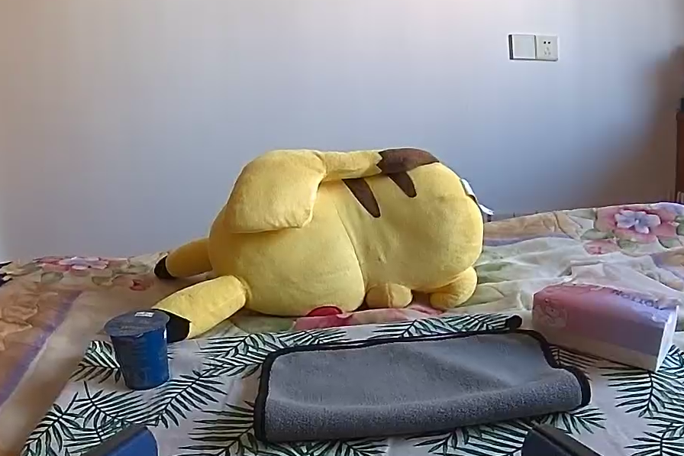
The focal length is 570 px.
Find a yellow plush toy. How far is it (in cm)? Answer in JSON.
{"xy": [310, 228], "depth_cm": 71.1}
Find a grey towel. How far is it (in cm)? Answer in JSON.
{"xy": [454, 380], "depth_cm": 50.3}
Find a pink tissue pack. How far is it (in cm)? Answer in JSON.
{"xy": [620, 325], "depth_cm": 52.1}
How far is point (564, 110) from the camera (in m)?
1.66
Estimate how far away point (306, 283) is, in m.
0.71
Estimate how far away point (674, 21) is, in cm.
155.1
